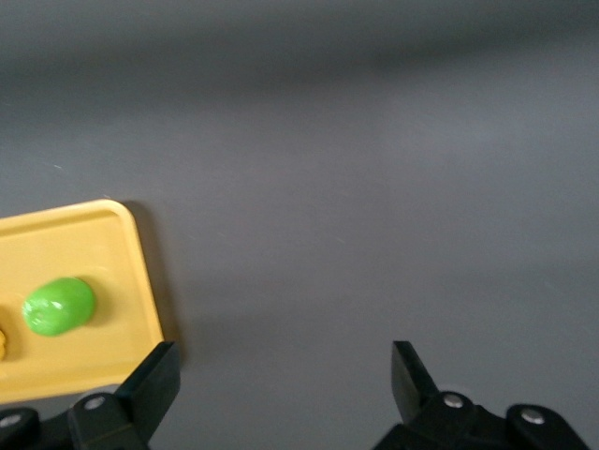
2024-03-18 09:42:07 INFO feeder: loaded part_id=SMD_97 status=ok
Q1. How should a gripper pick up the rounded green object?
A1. Gently, gripping both sides

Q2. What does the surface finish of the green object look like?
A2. Smooth and shiny

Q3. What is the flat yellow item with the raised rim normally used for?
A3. It is normally used for holding or carrying small items.

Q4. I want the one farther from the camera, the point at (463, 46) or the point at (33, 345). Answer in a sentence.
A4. Between the point at (463, 46) and the point at (33, 345), the one lying at greater depth is the point at (33, 345).

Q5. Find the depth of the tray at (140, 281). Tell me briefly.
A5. The depth at the tray at (140, 281) is 19.4 inches.

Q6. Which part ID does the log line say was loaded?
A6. SMD_97

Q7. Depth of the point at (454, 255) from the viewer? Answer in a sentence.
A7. Along the camera's viewing axis, the point at (454, 255) is 19.4 inches out.

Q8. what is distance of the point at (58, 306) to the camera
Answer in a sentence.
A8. In this image, the depth of the point at (58, 306) is roughly 18.4 inches.

